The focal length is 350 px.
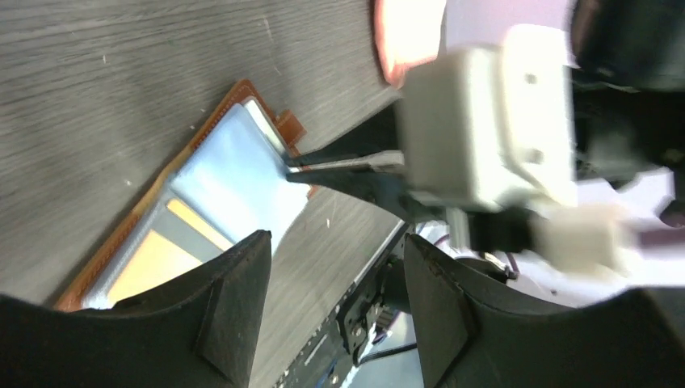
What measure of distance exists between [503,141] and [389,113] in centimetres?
7.8

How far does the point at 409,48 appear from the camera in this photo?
356mm

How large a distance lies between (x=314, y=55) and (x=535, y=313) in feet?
0.837

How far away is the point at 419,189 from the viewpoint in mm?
97

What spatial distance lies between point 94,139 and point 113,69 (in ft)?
0.106

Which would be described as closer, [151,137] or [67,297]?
[67,297]

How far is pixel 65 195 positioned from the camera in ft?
0.479

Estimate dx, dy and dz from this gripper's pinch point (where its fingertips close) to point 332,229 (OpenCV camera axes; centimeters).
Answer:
(-0.7, 1.4, 18.6)

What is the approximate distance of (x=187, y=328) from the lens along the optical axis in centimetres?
6.8

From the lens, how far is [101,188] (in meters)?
0.157

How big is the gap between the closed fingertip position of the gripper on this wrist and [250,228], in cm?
9.2

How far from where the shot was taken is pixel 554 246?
8.5 centimetres

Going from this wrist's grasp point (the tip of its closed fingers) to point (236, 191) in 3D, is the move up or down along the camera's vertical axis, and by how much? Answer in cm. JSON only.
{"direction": "up", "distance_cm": 2.1}

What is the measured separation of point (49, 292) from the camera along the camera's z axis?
0.482 feet

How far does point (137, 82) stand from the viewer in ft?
0.535

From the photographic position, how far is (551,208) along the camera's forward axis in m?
0.092

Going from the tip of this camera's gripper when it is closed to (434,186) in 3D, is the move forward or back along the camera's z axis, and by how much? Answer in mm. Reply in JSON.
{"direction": "back", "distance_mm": 58}

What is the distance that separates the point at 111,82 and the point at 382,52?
9.98 inches

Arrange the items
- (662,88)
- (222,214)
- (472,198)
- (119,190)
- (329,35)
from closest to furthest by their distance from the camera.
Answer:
1. (472,198)
2. (662,88)
3. (119,190)
4. (222,214)
5. (329,35)

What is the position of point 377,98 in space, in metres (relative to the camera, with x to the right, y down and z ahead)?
(0.037, -0.103, 0.367)

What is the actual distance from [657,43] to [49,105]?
23.2 cm

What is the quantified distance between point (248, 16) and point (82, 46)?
0.096m

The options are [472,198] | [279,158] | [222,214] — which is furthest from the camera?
[279,158]

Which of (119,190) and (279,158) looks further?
(279,158)

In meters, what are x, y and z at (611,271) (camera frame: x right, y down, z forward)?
(0.062, 0.017, 0.079)

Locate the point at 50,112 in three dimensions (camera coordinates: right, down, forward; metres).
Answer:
(-0.116, -0.033, 0.137)

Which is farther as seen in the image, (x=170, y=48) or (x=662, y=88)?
(x=170, y=48)
